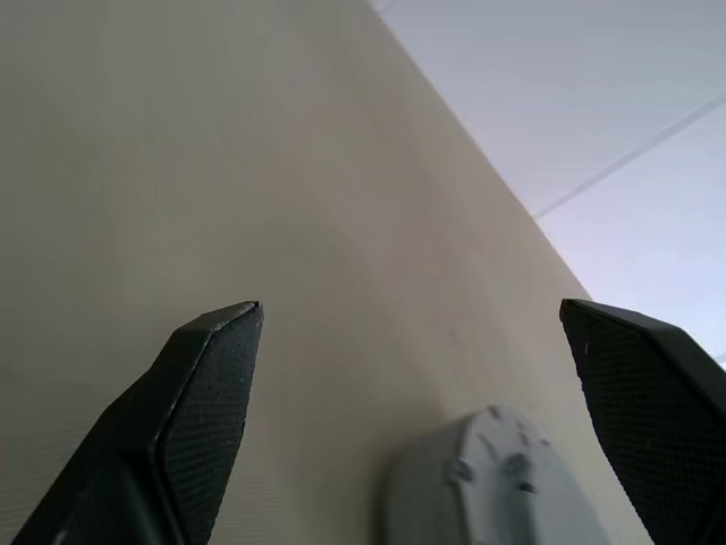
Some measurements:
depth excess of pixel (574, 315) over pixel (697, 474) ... 36 millimeters.
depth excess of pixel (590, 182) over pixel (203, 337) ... 616 millimeters.
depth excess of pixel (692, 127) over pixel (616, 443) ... 532 millimeters.
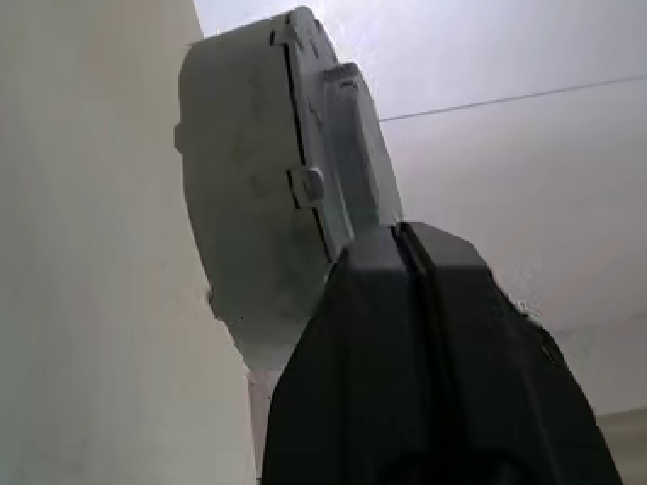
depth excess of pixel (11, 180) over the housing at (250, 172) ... 132 millimeters.
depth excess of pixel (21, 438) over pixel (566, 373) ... 155 millimeters.
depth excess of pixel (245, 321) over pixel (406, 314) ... 47 millimeters.
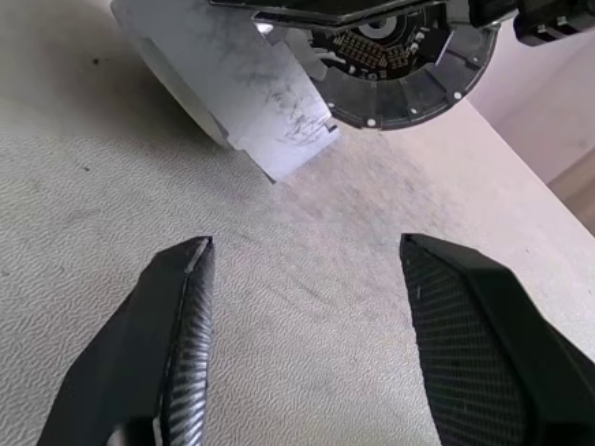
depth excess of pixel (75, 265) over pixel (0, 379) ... 27 millimeters.
